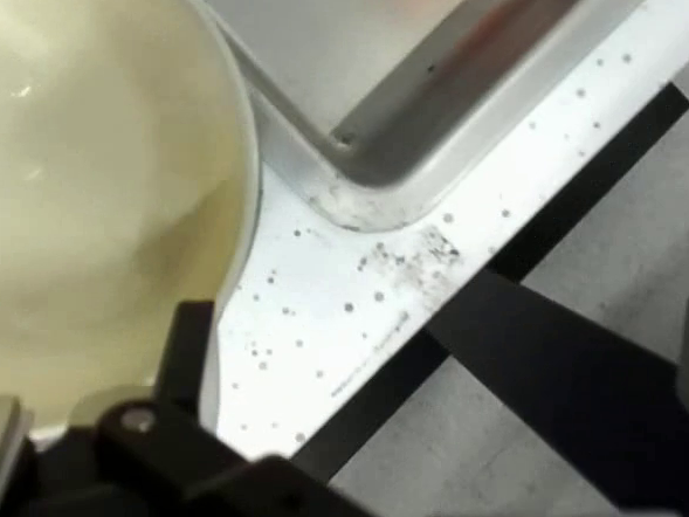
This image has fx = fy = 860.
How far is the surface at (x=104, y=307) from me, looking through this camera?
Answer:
around 8.6 in
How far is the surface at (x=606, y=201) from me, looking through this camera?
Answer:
around 36.3 in
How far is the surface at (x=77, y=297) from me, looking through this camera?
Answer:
around 8.6 in
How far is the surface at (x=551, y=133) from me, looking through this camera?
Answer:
around 11.2 in
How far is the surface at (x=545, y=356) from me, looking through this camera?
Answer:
around 22.4 in
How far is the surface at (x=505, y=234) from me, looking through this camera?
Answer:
around 11.3 in
